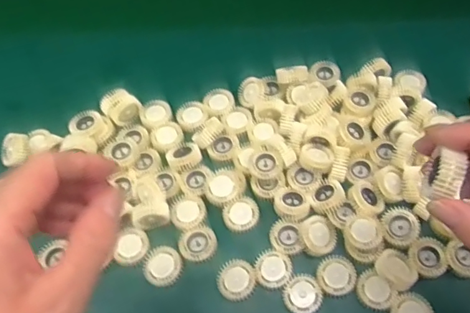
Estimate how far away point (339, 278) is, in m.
0.373
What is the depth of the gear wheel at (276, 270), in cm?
38.0
